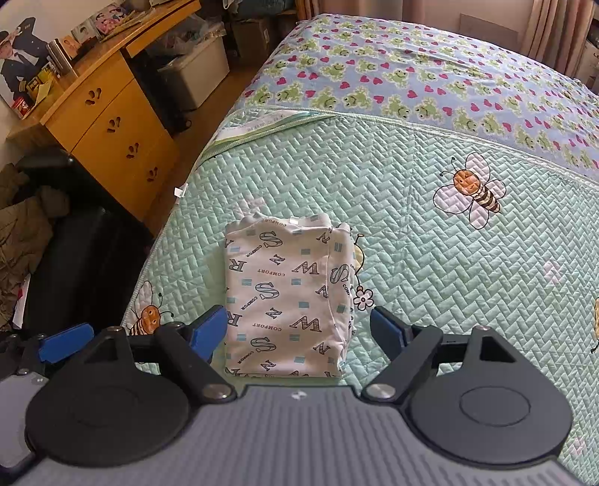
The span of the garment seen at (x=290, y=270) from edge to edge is 17.6 cm.
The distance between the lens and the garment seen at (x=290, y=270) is 40.0 cm.
